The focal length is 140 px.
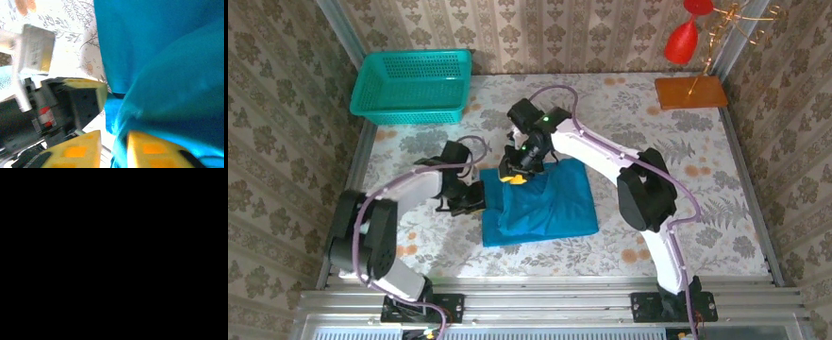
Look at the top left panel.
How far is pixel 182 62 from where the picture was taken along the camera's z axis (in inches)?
4.05

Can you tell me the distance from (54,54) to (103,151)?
0.828ft

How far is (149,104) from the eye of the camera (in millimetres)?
111

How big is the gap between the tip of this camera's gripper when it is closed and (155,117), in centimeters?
3.5

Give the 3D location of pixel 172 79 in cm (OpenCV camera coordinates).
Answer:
(4.6, -0.3, 10.6)

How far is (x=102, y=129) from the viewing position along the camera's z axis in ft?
0.966

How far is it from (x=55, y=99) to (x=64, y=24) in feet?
0.447

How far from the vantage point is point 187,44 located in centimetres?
10.5

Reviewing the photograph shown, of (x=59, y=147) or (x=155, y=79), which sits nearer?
(x=59, y=147)

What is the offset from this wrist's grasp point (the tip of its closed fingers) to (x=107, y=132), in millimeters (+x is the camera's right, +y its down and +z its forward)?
(-12, 62, 183)

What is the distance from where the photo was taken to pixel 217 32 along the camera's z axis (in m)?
0.096

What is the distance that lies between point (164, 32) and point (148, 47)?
0.023m

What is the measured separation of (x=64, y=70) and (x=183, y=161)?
0.867 ft

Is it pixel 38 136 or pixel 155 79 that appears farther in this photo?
pixel 38 136

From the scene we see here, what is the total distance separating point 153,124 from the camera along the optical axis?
0.103 metres

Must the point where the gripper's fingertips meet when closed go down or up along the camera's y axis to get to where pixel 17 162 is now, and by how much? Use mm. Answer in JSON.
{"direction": "down", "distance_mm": 140}

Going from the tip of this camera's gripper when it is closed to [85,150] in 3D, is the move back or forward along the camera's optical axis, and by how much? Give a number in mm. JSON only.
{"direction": "back", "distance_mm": 26}

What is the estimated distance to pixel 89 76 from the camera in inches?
9.49

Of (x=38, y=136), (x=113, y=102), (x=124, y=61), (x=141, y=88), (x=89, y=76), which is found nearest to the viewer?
(x=141, y=88)

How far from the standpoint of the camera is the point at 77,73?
0.844 ft

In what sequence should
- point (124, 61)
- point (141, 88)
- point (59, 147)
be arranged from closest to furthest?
1. point (59, 147)
2. point (141, 88)
3. point (124, 61)

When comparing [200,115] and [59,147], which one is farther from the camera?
[200,115]

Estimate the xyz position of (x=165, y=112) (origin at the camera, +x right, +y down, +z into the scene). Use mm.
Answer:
(40, 22, 103)

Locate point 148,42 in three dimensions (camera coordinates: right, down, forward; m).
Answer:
(0.038, -0.045, 0.148)

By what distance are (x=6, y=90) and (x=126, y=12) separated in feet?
1.108

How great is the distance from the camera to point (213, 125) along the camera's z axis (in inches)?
3.82

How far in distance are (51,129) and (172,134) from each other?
0.102m
